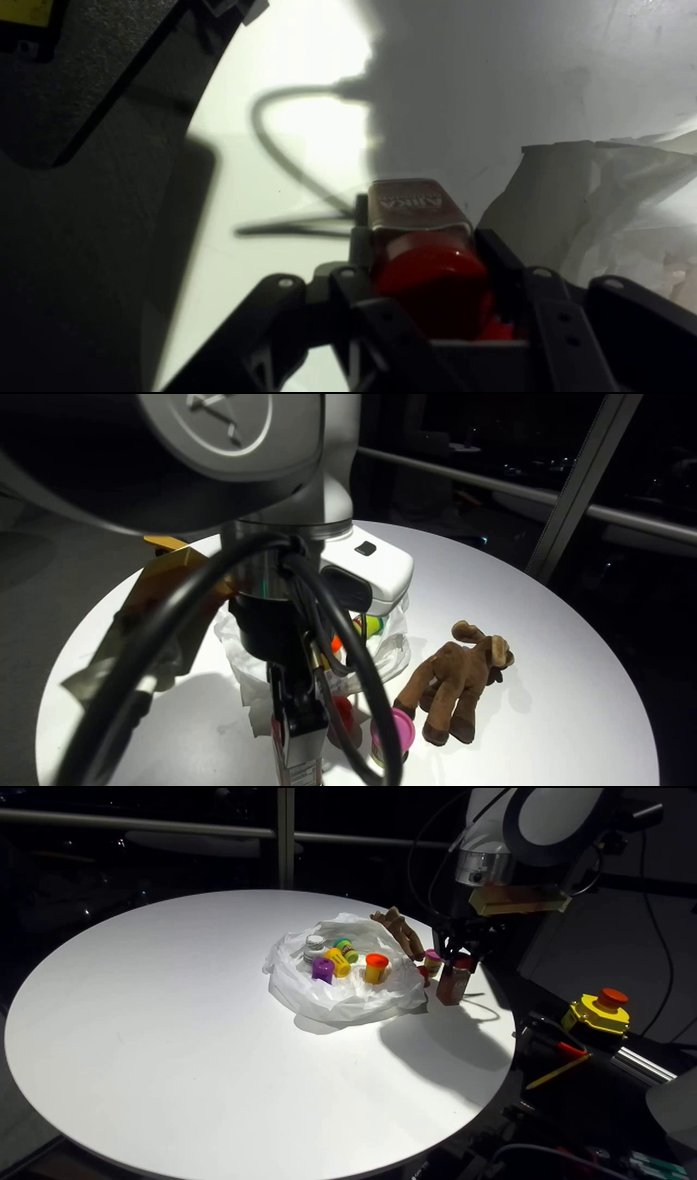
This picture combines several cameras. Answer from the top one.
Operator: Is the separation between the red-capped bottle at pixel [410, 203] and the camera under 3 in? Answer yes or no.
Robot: No
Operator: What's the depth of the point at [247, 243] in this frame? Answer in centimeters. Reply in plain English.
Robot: In this image, the depth of the point at [247, 243] is roughly 26 cm.
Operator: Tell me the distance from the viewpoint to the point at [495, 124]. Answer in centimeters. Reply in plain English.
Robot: The point at [495, 124] is at a depth of 22 cm.
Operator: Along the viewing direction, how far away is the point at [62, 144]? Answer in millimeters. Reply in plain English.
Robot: The point at [62, 144] has a depth from the camera of 244 mm.
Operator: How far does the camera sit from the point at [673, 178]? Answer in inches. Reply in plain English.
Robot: The distance between the lens and the point at [673, 178] is 9 in.
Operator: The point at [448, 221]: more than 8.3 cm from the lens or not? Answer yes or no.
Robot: Yes
